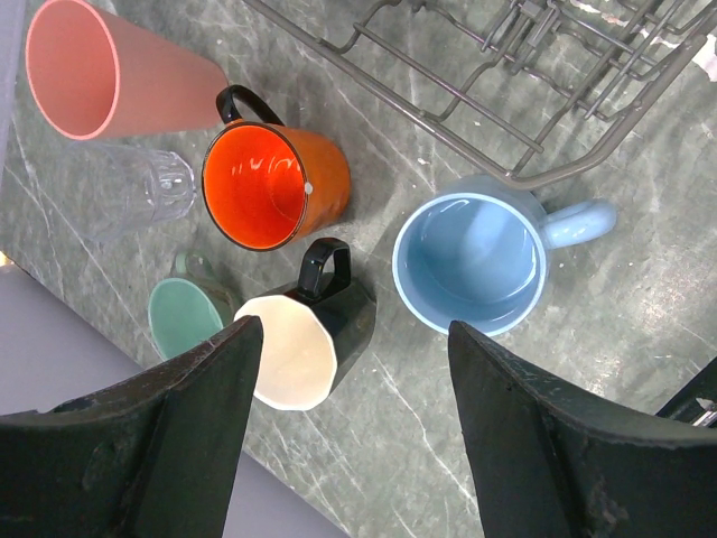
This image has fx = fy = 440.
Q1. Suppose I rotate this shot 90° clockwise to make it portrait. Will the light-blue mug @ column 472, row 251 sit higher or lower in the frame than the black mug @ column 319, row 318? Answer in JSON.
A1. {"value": "lower"}

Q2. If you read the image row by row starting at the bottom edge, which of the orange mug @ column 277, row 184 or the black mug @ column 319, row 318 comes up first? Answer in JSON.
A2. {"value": "the black mug"}

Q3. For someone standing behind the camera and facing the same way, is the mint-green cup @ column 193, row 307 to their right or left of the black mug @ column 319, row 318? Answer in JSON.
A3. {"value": "left"}

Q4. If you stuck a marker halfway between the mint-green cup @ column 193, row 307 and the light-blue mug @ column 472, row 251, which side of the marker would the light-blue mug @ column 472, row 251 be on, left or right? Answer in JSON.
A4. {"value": "right"}

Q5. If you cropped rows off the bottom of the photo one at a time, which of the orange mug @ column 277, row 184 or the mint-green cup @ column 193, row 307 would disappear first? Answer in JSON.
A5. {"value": "the mint-green cup"}

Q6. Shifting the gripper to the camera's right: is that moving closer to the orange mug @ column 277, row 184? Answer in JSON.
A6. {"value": "no"}

